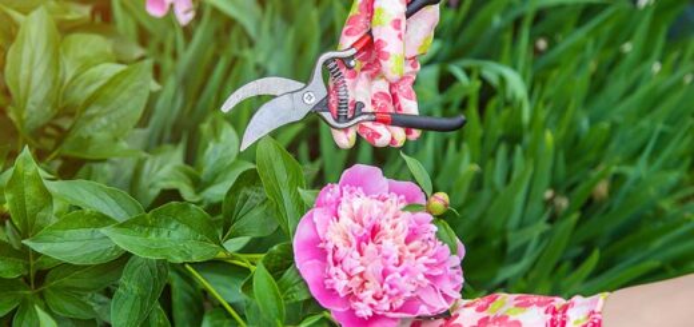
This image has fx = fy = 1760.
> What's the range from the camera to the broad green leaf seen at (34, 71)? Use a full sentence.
The estimated depth of the broad green leaf seen at (34, 71) from the camera is 1.70 m.
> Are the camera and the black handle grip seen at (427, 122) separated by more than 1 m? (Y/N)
Y
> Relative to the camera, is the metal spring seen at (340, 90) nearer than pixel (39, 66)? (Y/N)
Y
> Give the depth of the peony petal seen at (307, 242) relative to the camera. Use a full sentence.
The z-distance from the camera to the peony petal seen at (307, 242) is 1.39 m.
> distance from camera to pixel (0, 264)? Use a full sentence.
Pixel (0, 264) appears at a camera distance of 1.46 m.
